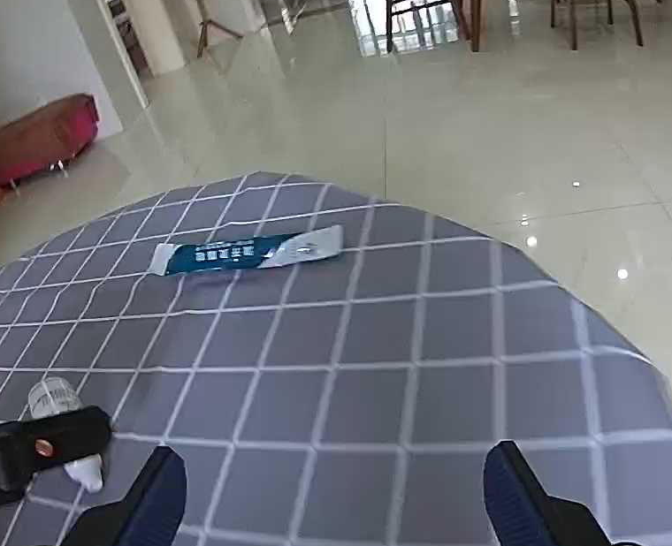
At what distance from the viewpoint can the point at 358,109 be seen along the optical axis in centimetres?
219.1

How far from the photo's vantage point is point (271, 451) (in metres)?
0.186

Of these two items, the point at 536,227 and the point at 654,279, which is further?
the point at 536,227

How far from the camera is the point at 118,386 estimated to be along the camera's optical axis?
0.234 m

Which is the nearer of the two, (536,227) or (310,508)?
(310,508)

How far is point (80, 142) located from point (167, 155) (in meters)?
0.714

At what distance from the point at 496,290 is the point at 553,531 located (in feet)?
0.486

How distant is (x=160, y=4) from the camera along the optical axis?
3433 mm

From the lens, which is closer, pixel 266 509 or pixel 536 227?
pixel 266 509

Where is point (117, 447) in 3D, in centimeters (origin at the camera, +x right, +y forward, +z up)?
(-9.1, 20.6, -7.1)

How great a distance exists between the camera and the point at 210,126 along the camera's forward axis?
2506mm

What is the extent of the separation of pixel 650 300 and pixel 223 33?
387.9 centimetres

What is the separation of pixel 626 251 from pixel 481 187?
47.9 centimetres

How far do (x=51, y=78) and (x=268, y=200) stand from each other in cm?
301.3

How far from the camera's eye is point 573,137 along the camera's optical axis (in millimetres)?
1629

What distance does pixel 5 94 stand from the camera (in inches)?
105.38

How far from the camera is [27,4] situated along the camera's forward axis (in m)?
2.378

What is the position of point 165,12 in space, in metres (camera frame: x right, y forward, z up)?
(-1.214, 3.483, 1.894)

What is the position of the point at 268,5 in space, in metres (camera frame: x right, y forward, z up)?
(-0.561, 4.167, 2.251)

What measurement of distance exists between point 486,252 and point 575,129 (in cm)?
168.2

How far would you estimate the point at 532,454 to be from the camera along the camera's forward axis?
0.157 meters

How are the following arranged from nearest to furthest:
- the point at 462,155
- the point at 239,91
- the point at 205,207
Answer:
the point at 205,207, the point at 462,155, the point at 239,91

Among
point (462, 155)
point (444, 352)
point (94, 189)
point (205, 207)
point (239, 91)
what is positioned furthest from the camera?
point (239, 91)
